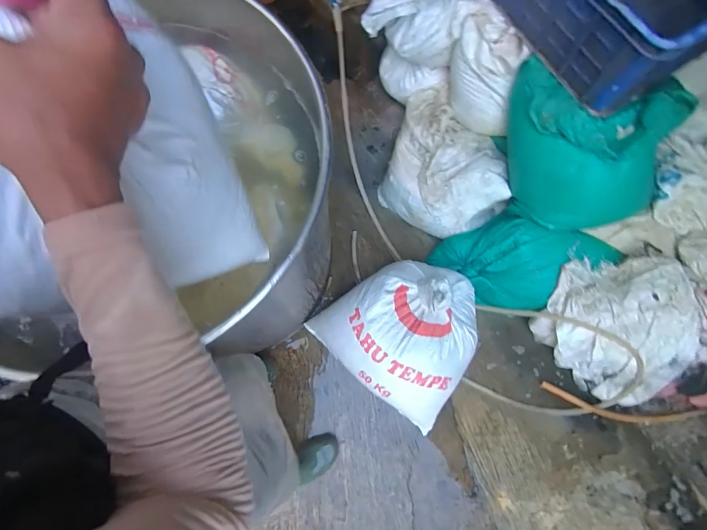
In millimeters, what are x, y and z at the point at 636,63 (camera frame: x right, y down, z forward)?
(618, -440, 842)

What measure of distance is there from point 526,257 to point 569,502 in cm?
82.5

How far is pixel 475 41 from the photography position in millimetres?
1100

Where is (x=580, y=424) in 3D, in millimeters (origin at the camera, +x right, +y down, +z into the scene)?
(777, 545, 1317)

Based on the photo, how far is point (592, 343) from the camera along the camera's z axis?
3.979ft

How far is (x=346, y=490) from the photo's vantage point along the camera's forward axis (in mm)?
1247

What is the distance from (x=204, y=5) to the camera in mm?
822

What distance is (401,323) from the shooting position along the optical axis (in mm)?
1161

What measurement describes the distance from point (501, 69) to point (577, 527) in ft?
4.78

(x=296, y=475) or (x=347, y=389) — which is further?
(x=347, y=389)

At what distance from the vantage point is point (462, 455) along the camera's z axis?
1288 millimetres

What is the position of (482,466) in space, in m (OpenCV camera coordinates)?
(0.431, 0.673, 1.285)

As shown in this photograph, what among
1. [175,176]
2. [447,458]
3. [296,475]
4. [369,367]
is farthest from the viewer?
[447,458]

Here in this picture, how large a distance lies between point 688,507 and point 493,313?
0.86 metres

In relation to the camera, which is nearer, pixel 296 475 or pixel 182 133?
pixel 182 133

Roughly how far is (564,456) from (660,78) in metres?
1.16

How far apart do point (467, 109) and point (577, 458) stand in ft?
4.05

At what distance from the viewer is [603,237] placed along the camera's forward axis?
1211 mm

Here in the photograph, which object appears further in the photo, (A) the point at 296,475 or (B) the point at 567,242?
(B) the point at 567,242

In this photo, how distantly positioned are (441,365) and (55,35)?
1132mm

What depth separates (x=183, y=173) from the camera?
14.06 inches

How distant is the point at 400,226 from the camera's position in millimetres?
1465

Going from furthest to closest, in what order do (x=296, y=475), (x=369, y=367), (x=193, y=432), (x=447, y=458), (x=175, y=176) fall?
(x=447, y=458)
(x=369, y=367)
(x=296, y=475)
(x=175, y=176)
(x=193, y=432)
